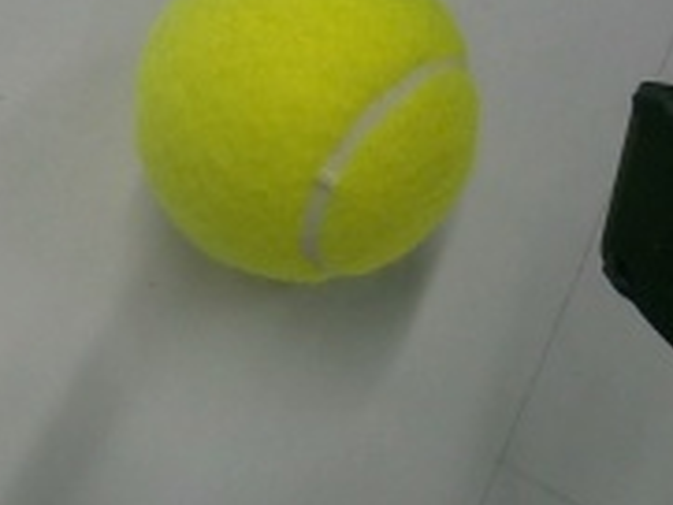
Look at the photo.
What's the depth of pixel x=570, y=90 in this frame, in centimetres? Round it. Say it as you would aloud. twenty-two centimetres
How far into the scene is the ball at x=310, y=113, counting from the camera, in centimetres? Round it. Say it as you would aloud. thirteen centimetres
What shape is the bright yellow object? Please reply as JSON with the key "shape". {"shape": "sphere"}
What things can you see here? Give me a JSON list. ["tennis ball", "dark object at the right edge", "pale surface with thin lines"]
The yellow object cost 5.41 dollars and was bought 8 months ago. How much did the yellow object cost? It cost 5.41 dollars.
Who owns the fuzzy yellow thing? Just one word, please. Unknown
